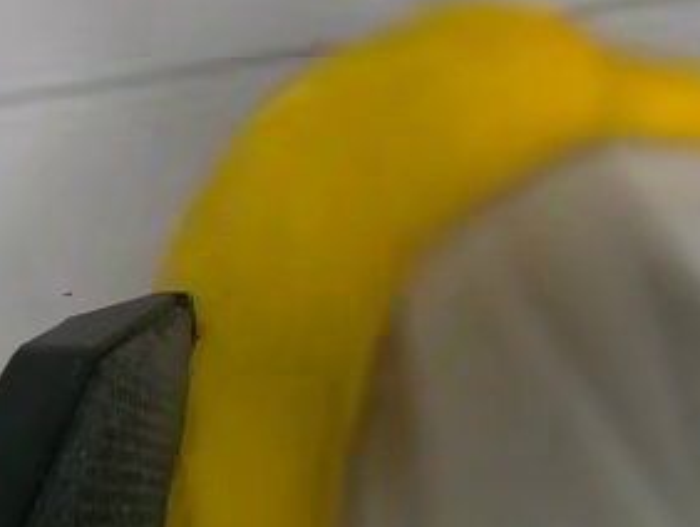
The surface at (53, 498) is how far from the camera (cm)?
The surface at (53, 498) sits about 6.7 cm away.
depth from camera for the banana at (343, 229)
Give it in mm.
The depth is 119 mm.
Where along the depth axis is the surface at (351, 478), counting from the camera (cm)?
About 12.6 cm from the camera.
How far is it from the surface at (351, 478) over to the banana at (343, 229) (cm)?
Straight line: 3.2 cm.
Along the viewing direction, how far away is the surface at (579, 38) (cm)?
The depth is 13.9 cm.
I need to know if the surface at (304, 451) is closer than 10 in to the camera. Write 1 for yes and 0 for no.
1
